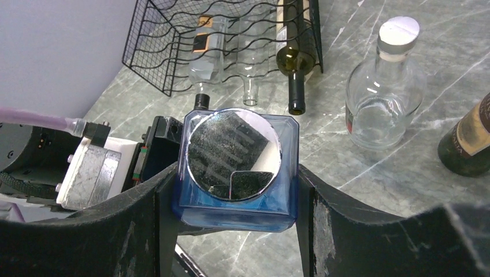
> How far left/right must the TCP travel to sit in line with the wine bottle at (294, 50)? Reply in plain English.
It comes to 8.6cm to the right.
> Is the blue bottle at (235, 188) less than 3cm away from the gripper tips or not? Yes or no?
No.
> If the end effector travels 74cm straight along where it's pointed, does it stop short of the wine bottle at (294, 50)? Yes or no?
No.
